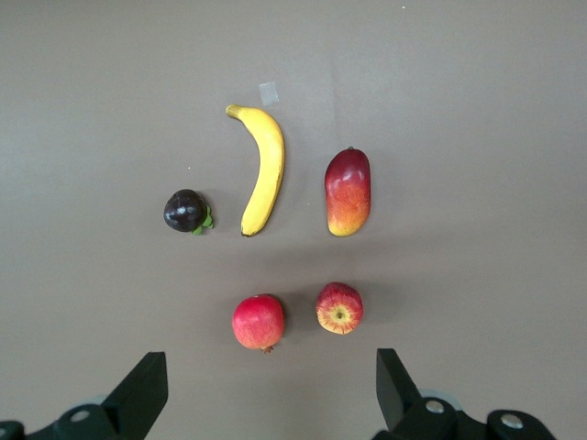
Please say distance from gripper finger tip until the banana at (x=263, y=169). around 36.4 cm
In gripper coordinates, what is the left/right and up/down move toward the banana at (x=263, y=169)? left 3.6 cm, up 10.9 cm
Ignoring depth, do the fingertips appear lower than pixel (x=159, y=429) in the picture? no
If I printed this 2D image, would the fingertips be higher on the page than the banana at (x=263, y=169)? no
